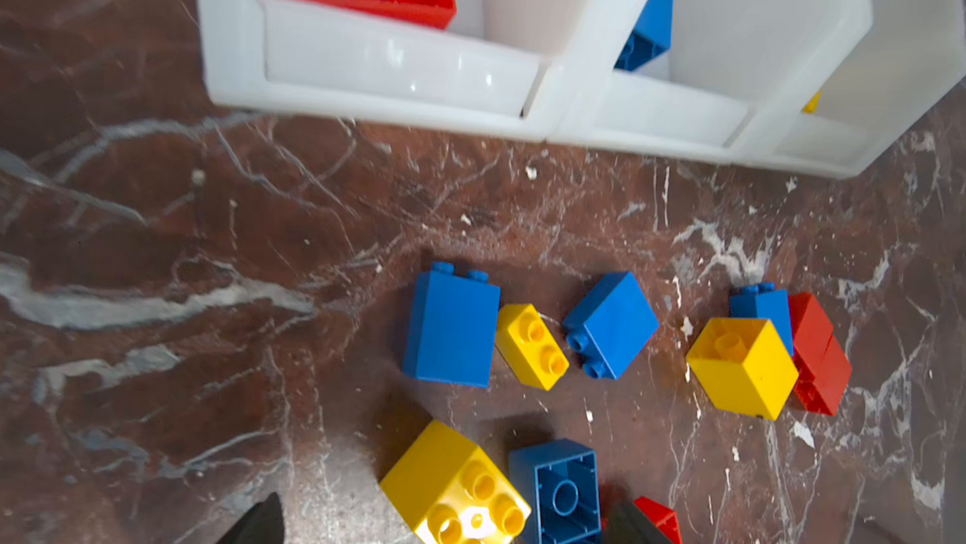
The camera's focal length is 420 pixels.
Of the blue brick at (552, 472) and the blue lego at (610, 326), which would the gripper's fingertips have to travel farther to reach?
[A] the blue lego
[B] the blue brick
A
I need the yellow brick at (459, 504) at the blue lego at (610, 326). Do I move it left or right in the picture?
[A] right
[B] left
A
